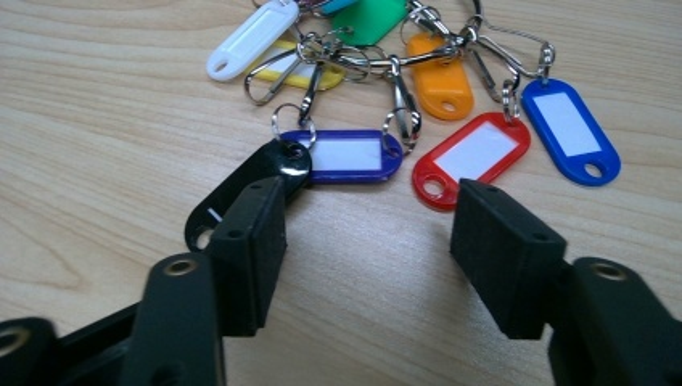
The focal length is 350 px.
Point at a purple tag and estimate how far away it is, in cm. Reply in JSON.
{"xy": [346, 155], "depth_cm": 12.0}
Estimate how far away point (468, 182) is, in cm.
9.1
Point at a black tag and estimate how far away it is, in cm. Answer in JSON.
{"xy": [274, 164], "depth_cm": 11.6}
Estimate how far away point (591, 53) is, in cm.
15.2
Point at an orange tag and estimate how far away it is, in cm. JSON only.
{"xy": [439, 78], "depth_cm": 13.8}
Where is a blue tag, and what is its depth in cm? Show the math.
Pixel: (571, 129)
Endpoints: (535, 81), (603, 184)
Apparent span = √((603 − 535)² + (184 − 81)²) = 123 px
Real span ≈ 4.8 cm
Distance from the camera = focal length × real span ÷ apparent span = 350 × 4.8 ÷ 123 = 13.7 cm
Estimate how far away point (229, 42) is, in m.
0.147
